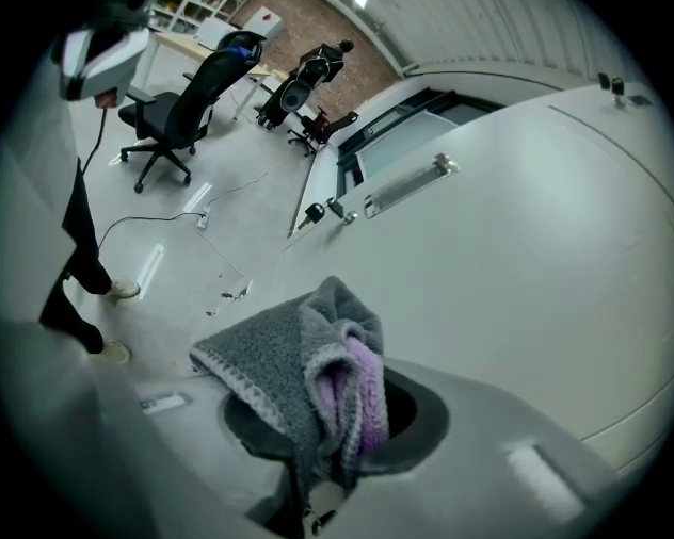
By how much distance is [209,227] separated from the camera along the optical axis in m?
1.009

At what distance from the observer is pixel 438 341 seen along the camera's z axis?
7.9 centimetres

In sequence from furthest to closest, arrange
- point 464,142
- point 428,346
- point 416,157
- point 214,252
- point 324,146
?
point 324,146
point 214,252
point 416,157
point 464,142
point 428,346

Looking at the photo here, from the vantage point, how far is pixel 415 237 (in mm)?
122

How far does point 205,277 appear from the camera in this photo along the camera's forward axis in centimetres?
90.2

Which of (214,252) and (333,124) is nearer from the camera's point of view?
(214,252)

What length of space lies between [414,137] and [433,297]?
229.3cm

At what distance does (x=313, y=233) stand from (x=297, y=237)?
0.059m

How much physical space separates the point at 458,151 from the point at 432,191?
6.4 centimetres

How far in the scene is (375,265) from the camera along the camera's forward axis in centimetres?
13.9

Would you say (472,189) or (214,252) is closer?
(472,189)

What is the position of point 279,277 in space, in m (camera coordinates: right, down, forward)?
(-0.101, 0.014, 0.273)

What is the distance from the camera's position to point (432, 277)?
0.325ft

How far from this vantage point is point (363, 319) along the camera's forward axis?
0.379 ft

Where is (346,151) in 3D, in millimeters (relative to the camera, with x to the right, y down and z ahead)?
(175, -2310, 2724)

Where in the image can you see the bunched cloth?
(316, 364)

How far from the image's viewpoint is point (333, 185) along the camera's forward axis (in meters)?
2.075

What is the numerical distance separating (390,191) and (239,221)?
141.5cm
